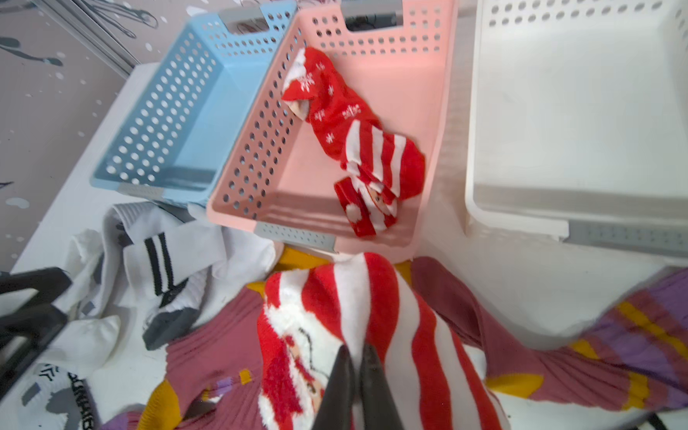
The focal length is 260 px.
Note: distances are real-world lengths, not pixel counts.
### How far apart, point to point, are point column 153, row 211 and point column 272, row 135?
193 mm

### Camera distance of point column 173, row 249?
340 mm

### How much farther from the viewer is point column 255, row 149 than point column 338, row 323?
222 mm

### distance from camera to point column 272, row 135?
335 mm

### Guess how far point column 153, row 211 is from the lens.
365 mm

### How far does the camera sit from point column 244, row 158?
298 mm

